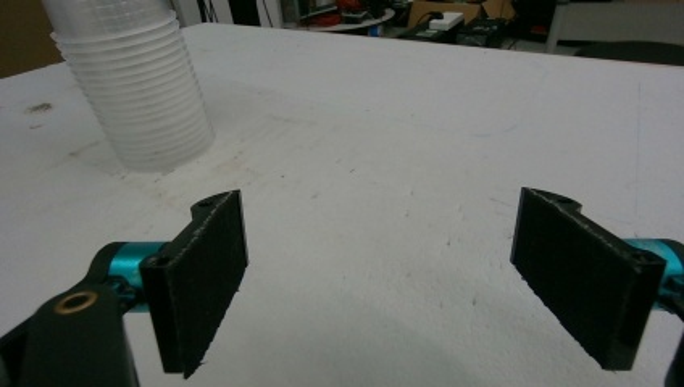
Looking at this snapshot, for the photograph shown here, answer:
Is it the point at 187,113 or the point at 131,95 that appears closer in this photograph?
the point at 131,95

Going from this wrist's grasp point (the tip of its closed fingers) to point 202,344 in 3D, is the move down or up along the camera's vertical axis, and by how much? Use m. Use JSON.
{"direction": "down", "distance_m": 0.025}

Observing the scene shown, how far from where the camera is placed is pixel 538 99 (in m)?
0.287

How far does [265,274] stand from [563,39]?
70.50 inches

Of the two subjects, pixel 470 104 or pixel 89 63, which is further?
pixel 470 104

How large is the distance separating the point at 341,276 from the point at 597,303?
0.105 m

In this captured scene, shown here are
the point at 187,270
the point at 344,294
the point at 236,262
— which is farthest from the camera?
the point at 344,294

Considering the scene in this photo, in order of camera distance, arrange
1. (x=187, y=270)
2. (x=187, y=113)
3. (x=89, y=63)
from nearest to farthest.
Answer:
(x=187, y=270)
(x=89, y=63)
(x=187, y=113)

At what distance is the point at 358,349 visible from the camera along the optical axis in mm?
133

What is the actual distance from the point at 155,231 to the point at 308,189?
8.9cm

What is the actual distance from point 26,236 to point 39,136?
0.152m

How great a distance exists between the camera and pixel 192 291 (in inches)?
2.76

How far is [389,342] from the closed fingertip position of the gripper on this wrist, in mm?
56

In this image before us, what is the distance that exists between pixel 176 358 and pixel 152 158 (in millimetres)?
204

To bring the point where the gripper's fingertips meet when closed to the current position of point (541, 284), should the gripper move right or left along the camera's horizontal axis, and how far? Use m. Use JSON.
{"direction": "right", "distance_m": 0.043}

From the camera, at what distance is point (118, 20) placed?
192 millimetres

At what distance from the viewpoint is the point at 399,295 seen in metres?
0.150

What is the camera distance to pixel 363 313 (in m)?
0.145

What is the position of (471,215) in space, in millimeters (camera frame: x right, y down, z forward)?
(69, 12, 186)

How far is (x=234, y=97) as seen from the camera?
0.337m

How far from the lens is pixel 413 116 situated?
11.01 inches

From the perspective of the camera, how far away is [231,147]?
0.261 m

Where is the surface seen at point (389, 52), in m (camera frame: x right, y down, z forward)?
(0.057, -0.166, 0.413)

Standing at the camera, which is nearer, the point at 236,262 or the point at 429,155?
the point at 236,262

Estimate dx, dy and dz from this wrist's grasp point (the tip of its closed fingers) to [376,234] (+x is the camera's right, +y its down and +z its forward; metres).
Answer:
(0.009, 0.015, 0.068)

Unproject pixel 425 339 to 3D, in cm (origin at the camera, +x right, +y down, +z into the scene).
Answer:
(3.2, 5.6, 13.4)

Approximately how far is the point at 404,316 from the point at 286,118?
7.92 inches
